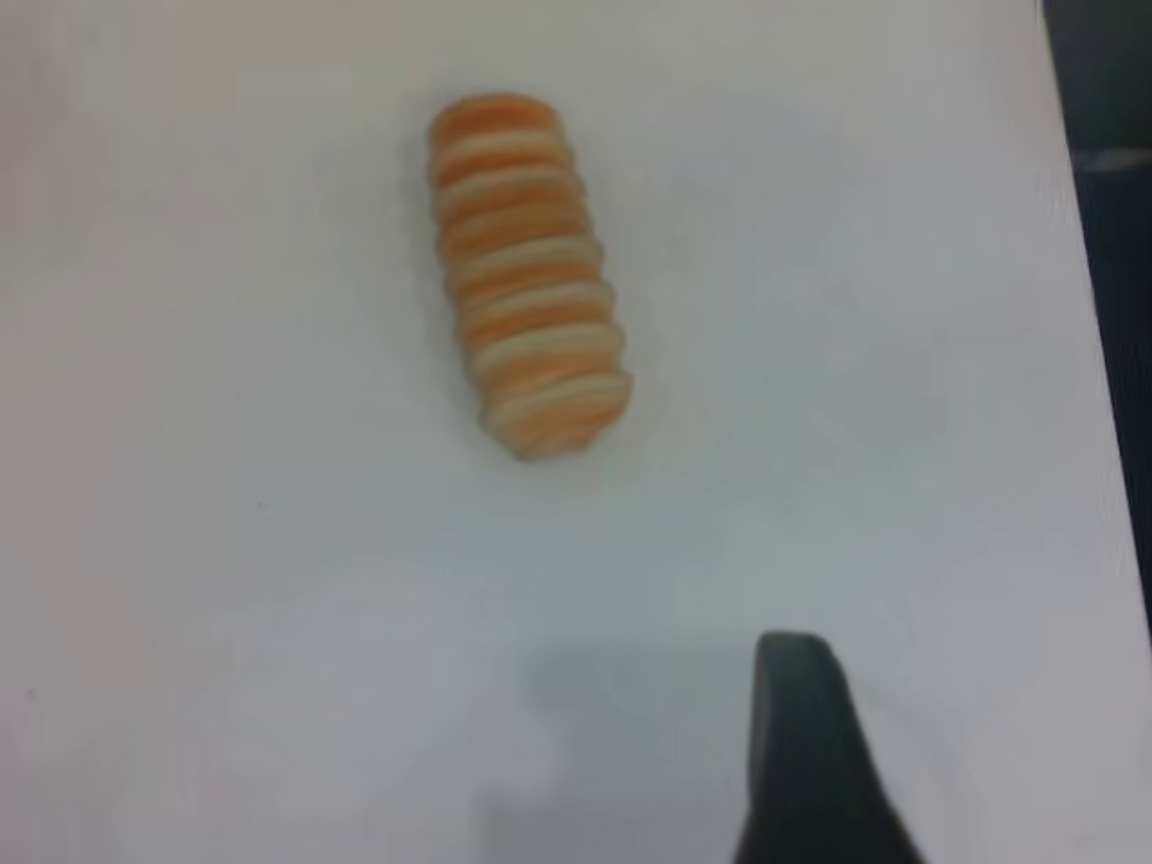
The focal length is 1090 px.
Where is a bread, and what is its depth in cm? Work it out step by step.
Location: (528, 270)
Opposite edges: (481, 95), (570, 451)
Size in pixels = sqrt((570 - 481)^2 + (451 - 95)^2) = 367 px
True size ≈ 14.9 cm
Distance = focal length * true size / size in pixels = 1090 * 14.9 / 367 = 44.3 cm
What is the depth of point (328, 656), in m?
0.415
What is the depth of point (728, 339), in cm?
46.4
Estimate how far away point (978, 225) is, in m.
0.491
